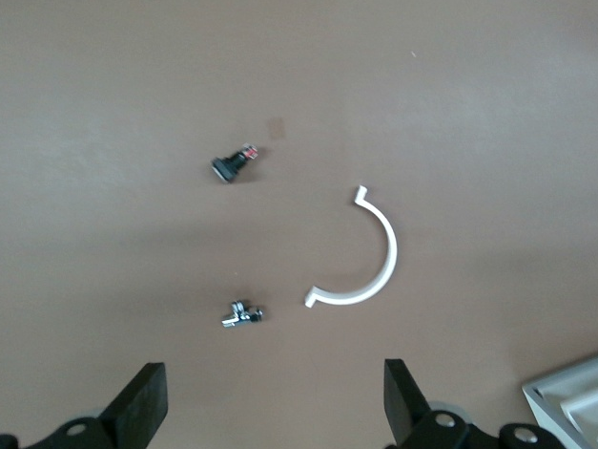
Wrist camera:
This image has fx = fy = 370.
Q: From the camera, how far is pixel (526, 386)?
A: Roughly 0.563m
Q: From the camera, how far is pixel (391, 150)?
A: Roughly 0.527m
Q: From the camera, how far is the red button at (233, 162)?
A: Roughly 0.512m
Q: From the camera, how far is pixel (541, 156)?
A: Roughly 0.518m
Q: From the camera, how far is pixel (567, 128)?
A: Roughly 0.511m
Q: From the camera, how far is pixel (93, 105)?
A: Roughly 0.539m
